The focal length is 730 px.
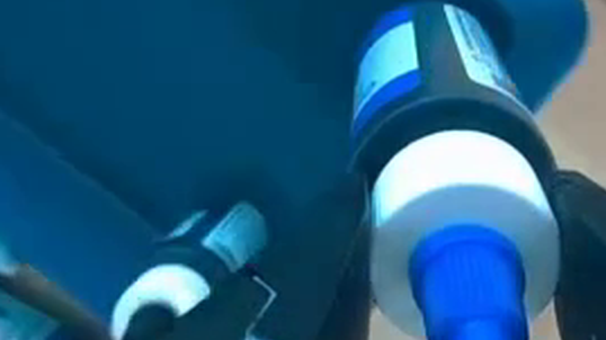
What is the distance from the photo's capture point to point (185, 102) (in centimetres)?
31.3

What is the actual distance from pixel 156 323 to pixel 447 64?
135mm

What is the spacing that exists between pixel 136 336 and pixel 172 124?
113 millimetres

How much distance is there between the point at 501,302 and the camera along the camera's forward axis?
0.086 m

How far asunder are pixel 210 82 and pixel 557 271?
0.234 meters

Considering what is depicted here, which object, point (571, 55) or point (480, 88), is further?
point (571, 55)

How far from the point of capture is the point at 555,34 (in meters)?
0.237

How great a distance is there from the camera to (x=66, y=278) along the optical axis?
0.279 meters

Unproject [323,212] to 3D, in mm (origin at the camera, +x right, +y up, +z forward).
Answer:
(3, -5, 92)

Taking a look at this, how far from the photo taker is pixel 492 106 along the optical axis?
0.109 m

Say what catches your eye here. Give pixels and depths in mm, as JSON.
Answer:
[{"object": "blue bottle", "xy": [442, 138], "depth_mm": 102}]

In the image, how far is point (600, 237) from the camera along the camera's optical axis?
0.079 m

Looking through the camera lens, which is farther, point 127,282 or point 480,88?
point 127,282

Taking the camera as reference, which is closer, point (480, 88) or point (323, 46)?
point (480, 88)

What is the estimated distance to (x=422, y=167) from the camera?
99 mm

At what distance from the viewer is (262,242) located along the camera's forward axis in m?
0.303

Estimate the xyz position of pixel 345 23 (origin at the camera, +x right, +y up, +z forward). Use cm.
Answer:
(1.8, 6.1, 30.0)

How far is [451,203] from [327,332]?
0.104 ft
